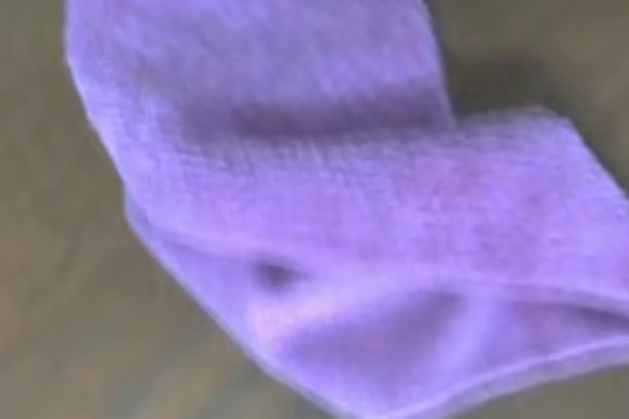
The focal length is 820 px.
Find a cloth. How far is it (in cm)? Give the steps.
Location: (419, 252)
Endpoints: (158, 258), (437, 53)
Apparent size = sqrt((437 - 158)**2 + (258 - 53)**2) = 346 px
Real size ~ 12.2 cm
Depth = focal length * real size / apparent size = 820 * 12.2 / 346 = 28.9 cm
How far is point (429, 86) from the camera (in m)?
0.292
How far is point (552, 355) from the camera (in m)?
0.282
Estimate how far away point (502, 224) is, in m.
0.265
